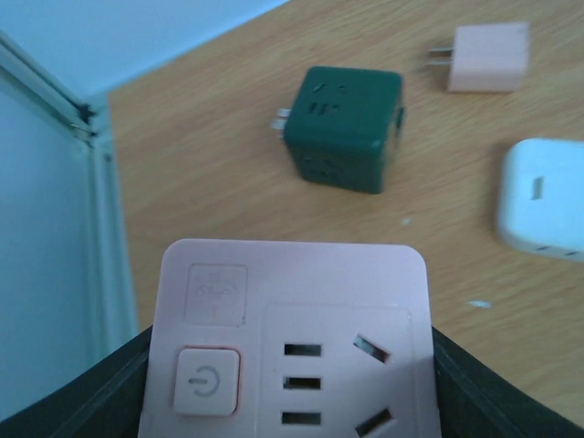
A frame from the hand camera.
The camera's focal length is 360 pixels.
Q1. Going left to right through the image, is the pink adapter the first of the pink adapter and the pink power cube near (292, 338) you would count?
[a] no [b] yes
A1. [a] no

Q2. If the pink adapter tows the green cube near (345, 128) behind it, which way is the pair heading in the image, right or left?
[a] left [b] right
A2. [b] right

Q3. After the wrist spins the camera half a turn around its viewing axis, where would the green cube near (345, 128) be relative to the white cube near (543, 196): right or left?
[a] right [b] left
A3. [a] right

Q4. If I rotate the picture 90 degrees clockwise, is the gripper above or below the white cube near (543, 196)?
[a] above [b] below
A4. [a] above

